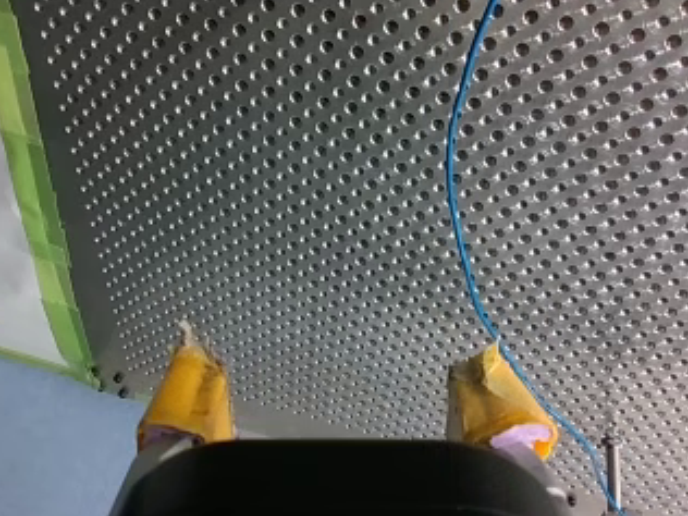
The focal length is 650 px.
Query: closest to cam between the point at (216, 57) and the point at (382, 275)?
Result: The point at (216, 57)
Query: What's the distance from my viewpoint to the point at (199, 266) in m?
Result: Approx. 0.605 m
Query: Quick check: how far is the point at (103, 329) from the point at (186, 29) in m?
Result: Approx. 0.389 m
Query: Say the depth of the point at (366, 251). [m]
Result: Approx. 0.541 m
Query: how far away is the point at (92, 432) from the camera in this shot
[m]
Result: Approx. 0.911 m
